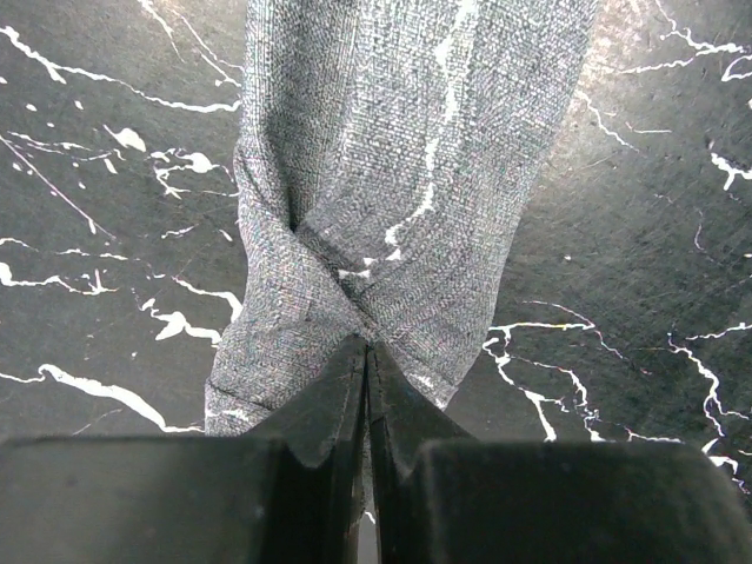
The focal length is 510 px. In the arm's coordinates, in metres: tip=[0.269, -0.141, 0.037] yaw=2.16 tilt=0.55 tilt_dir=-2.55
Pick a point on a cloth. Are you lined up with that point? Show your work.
Cloth: pixel (408, 92)
Going straight down, the gripper lands at: (366, 315)
Offset right in the image ≈ 0.011 m
Offset up in the image ≈ 0.069 m
Image right, in the arm's axes = (cos(yaw), sin(yaw)) = (cos(2.16), sin(2.16)) = (-0.556, 0.831)
Image up, in the arm's axes = (-sin(yaw), cos(yaw)) = (-0.831, -0.556)
Move = offset right * image right + offset up * image up = 0.011 * (-0.556, 0.831) + 0.069 * (-0.831, -0.556) = (-0.063, -0.029) m
New position = tip + move = (0.269, -0.141) + (-0.063, -0.029) = (0.206, -0.170) m
Length of the move = sqrt((-0.063)^2 + (-0.029)^2) = 0.069 m
Lined up (within 0.02 m)? 0.069 >= 0.02, so no
